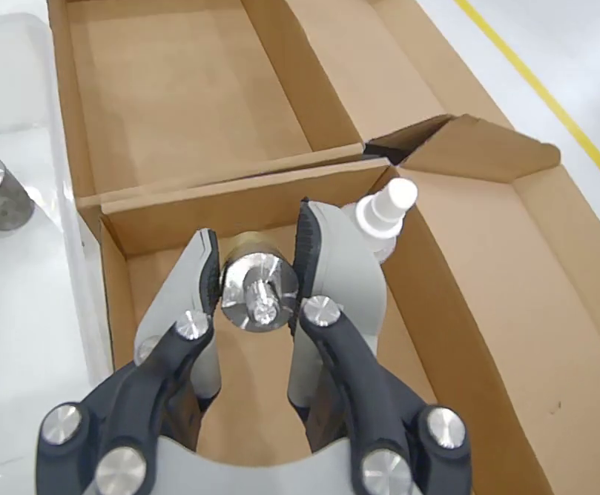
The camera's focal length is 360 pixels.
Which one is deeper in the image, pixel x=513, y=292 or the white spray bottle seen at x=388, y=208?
pixel x=513, y=292

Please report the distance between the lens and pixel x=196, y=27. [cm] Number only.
38.3

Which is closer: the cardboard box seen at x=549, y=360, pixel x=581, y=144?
cardboard box seen at x=549, y=360

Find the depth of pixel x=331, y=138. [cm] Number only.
31.5

